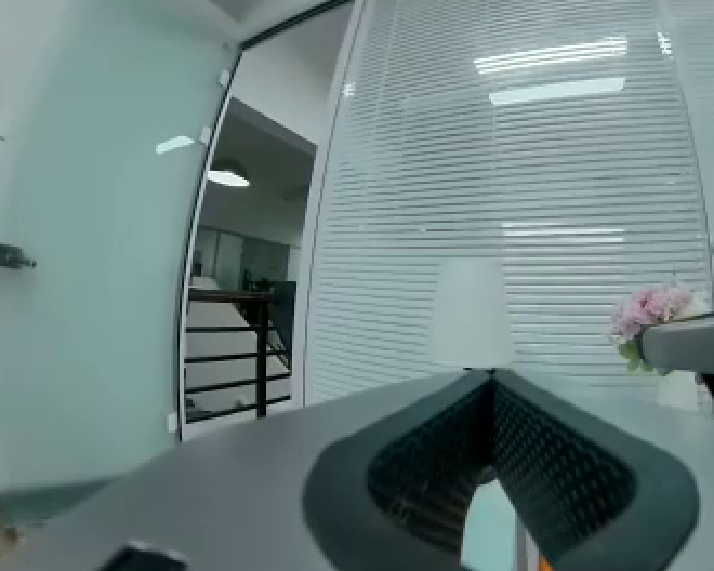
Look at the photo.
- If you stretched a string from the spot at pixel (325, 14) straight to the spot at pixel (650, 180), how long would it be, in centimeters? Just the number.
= 163.5
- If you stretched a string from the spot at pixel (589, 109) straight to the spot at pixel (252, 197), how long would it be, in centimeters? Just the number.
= 397.5
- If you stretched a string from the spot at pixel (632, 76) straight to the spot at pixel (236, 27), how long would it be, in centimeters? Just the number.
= 212.0
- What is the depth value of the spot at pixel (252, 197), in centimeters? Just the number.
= 406.1
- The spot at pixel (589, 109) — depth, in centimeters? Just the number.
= 59.3
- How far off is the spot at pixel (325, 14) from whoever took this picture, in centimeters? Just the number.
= 134.1
